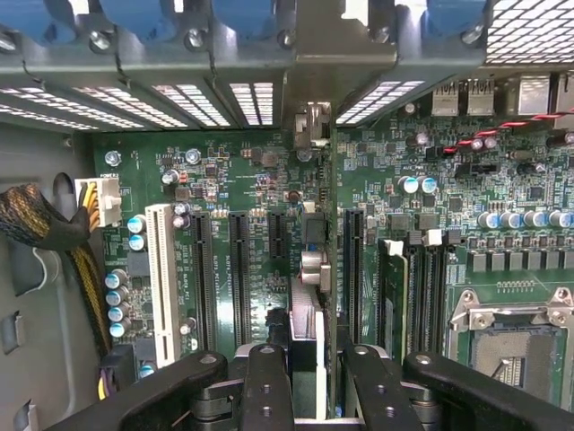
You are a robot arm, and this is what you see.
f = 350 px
**Question:** Straight-line distance, the gpu seen at x=322, y=268 to the surface at x=169, y=171?
**Answer:** 101 millimetres

**Question:** I need to know which of the surface at x=343, y=347 and the surface at x=163, y=14 is farther from the camera.
**Answer:** the surface at x=343, y=347

**Question:** the surface at x=169, y=171 or the gpu seen at x=322, y=268 nearer to camera
**Answer:** the gpu seen at x=322, y=268

**Question:** Distance of the surface at x=120, y=21 from the lens?
**Answer:** 67 millimetres

**Question:** Is it the surface at x=564, y=233 or the surface at x=108, y=24 that's farther from the camera?
**Answer:** the surface at x=564, y=233

**Question:** I need to know: is the surface at x=63, y=365 over 70 millimetres from the camera? Answer yes or no.
**Answer:** yes

